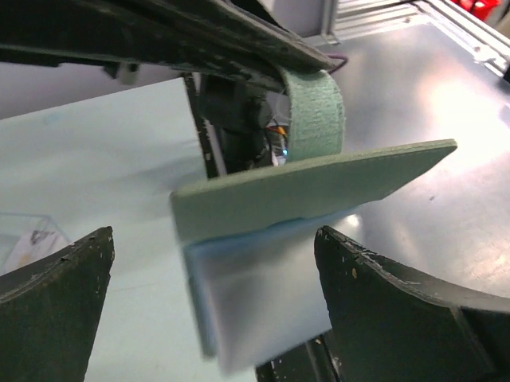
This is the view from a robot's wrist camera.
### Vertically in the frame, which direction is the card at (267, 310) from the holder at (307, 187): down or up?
down

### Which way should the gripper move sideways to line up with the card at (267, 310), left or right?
right

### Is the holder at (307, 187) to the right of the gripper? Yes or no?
yes

